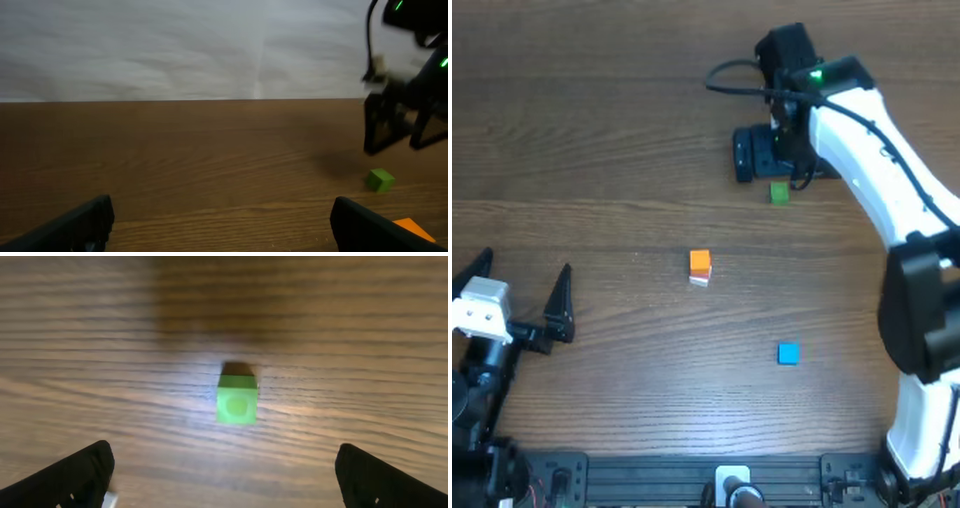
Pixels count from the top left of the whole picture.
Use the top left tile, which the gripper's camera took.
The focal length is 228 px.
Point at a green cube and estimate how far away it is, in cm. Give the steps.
Location: (379, 180)
Edges: (374, 191), (385, 170)
Size in pixels = √((385 − 374)² + (191 − 170)²) = 24 px
Physical size ≈ 4.0 cm
Distance from the camera = focal length × physical size / size in pixels = 228 × 4.0 / 24 = 38.0 cm
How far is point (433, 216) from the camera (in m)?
0.333
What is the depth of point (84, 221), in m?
0.081
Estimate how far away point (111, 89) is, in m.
0.591
